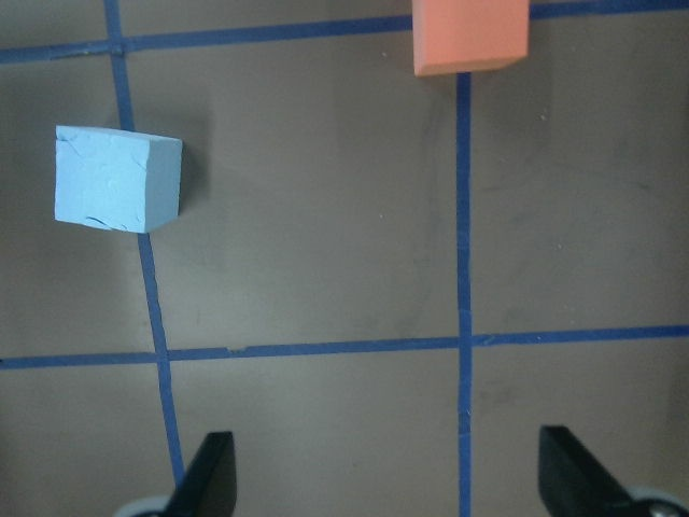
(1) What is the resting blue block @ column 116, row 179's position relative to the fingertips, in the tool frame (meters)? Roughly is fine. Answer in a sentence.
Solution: Your fingertips get to the resting blue block @ column 116, row 179 if you move the hand 0.16m to the left, 0.09m up and 0.16m forward.
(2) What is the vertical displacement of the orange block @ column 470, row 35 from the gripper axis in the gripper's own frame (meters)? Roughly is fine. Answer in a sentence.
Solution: From the hand camera's perspective, the orange block @ column 470, row 35 is offset from the gripper centerline by 0.17m up.
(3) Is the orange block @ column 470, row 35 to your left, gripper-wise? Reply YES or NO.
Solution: NO
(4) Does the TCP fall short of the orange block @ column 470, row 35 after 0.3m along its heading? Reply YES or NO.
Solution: NO
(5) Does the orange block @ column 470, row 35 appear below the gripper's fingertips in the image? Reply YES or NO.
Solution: NO.
